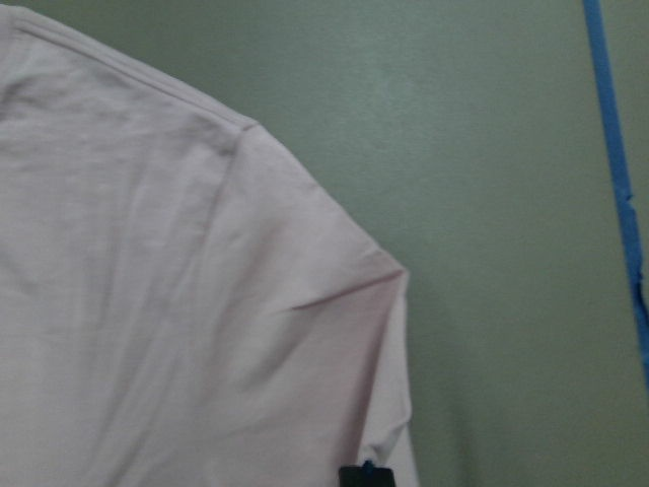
I want to know how far pixel (416, 301) is from the camera. Report lengths in mm. Tell me briefly.
Answer: 226 millimeters.
What's the z-distance of pixel (530, 431) from the camera in mm? Tell me briefly.
Answer: 216 millimeters.
Range to pixel (602, 172) in mm? Tell me briefly.
Answer: It's roughly 249 millimeters from the lens.
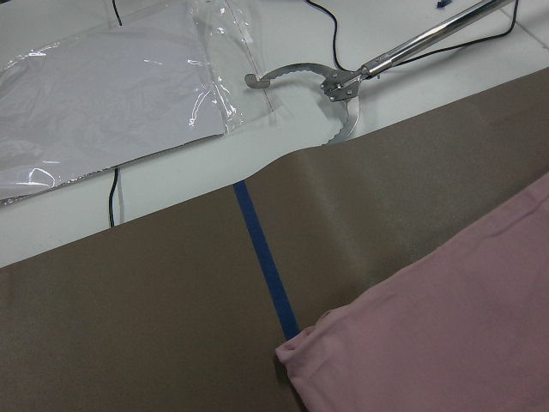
I want to know how far pixel (52, 238) is from the camera. Report lengths in mm. Tell me briefly.
Answer: 453 millimeters.
What's the z-distance of pixel (372, 320) from the camera in mm? Tell me briefly.
Answer: 249 millimeters.
Range to pixel (228, 196) in mm? Tell me briefly.
Answer: It's roughly 317 millimeters from the lens.
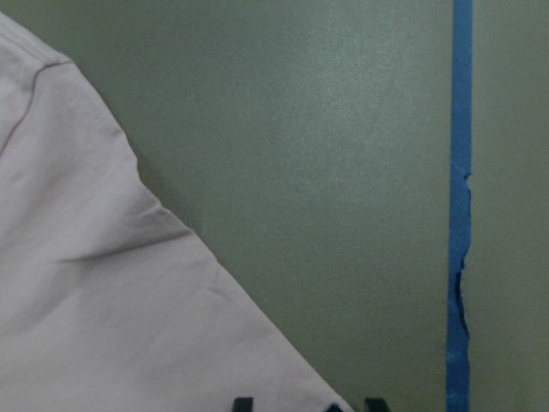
I want to know how far pixel (400, 286) is from the camera. Report lengths in mm. Tell me briefly.
Answer: 177 millimeters.
What's the z-distance of pixel (28, 141) from the camera in mm? Tell me briefly.
Answer: 183 millimeters.
Range to pixel (508, 221) in mm? Tell me briefly.
Answer: It's roughly 183 millimeters from the lens.
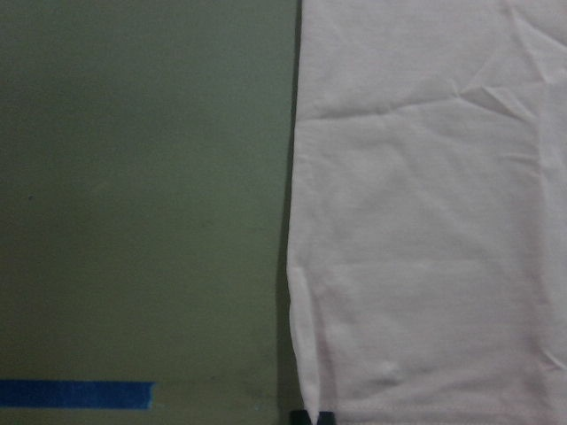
I want to know how far pixel (104, 109) is from the camera. Report lengths in mm. Tell me briefly.
Answer: 164 millimeters.
What's the z-distance of pixel (395, 340) from the camera in mm? Tell me briefly.
Answer: 163 millimeters.
Range to pixel (361, 372) in mm? Tell me briefly.
Answer: It's roughly 160 millimeters from the lens.
